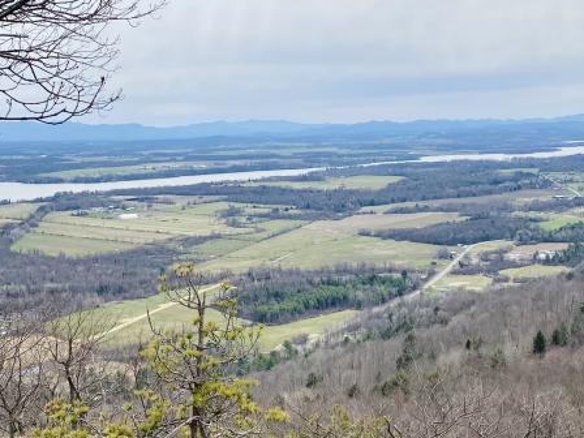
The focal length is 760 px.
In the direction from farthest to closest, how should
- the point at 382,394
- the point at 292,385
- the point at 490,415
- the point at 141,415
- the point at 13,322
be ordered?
1. the point at 292,385
2. the point at 382,394
3. the point at 490,415
4. the point at 13,322
5. the point at 141,415

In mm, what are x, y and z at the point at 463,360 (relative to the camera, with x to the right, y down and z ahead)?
(12375, 10368, 56950)

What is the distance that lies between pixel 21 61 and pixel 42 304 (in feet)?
85.8

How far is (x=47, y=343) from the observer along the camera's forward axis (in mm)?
18709

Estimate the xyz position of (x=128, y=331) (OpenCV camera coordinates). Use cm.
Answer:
(-1149, 790, 5249)

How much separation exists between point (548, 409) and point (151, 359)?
33254mm

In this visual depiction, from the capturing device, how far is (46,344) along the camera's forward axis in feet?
61.1

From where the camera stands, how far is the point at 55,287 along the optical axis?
54018 mm

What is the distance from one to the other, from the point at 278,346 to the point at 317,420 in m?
62.5

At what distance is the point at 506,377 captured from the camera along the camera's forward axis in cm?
5224

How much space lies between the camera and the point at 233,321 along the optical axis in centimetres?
970

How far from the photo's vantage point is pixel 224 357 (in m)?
9.14

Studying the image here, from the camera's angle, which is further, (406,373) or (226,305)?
(406,373)

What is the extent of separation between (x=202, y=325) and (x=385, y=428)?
1014 cm

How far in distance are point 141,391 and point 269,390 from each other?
4376 centimetres

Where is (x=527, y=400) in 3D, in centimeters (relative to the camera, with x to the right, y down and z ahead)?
(1216, 951, 4091)

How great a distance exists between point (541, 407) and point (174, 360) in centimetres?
3366

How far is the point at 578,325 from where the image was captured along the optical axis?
2658 inches

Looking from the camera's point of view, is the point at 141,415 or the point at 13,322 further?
the point at 13,322

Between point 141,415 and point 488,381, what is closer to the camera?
point 141,415

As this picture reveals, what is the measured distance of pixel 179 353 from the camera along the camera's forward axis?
9.09 m

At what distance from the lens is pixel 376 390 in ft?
156

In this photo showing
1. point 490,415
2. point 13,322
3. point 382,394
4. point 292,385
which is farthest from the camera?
point 292,385
